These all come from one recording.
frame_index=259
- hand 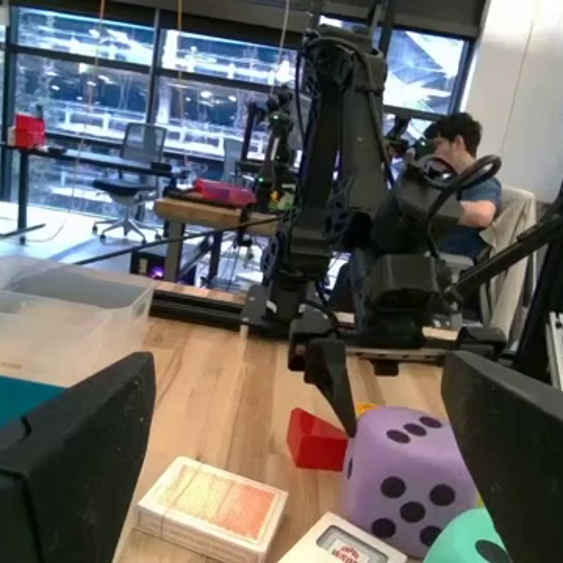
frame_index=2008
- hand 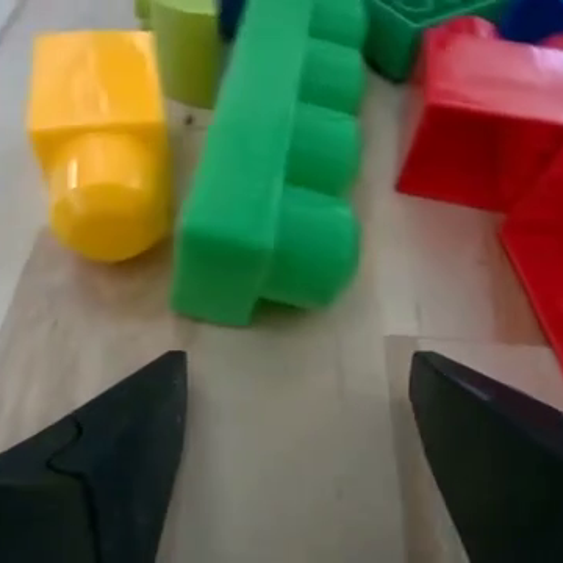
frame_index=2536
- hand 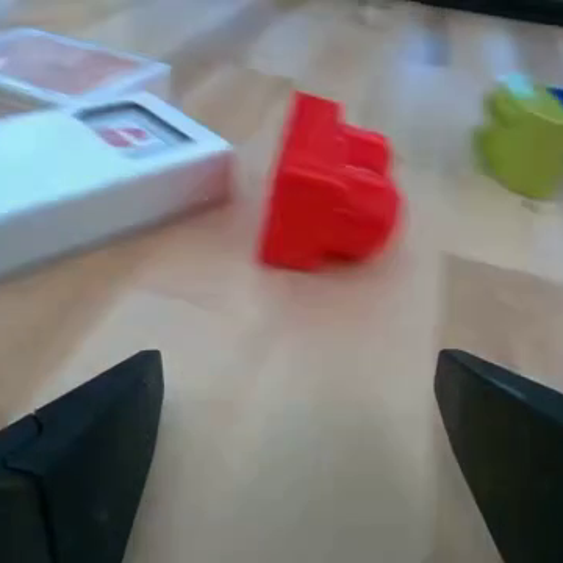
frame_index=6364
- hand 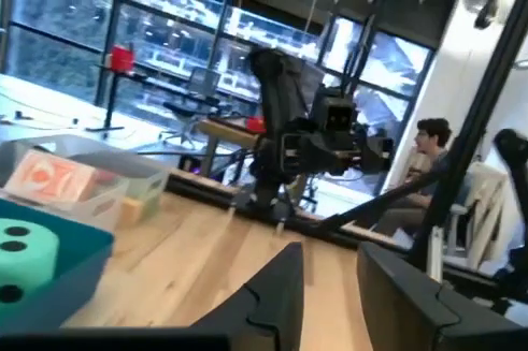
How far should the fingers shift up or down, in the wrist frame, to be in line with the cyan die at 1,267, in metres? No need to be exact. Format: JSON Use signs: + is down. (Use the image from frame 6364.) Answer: {"down_m": 0.08}
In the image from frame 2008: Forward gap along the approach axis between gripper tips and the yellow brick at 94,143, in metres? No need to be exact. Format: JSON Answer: {"result_m": 0.02}
